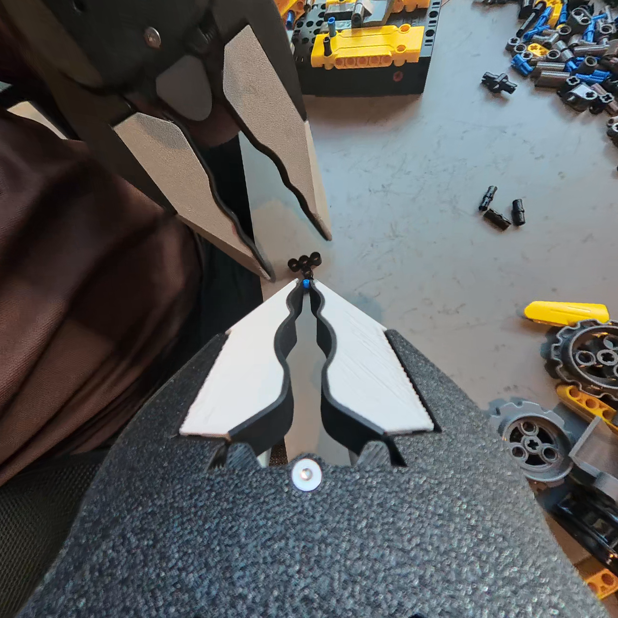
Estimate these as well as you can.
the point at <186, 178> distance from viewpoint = 126 mm
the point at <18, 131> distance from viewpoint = 184 mm
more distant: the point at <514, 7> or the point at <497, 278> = the point at <514, 7>
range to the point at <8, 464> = 190 mm
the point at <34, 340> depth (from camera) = 172 mm
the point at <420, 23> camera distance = 178 mm
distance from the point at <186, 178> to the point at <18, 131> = 170 mm
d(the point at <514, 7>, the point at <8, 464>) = 507 mm
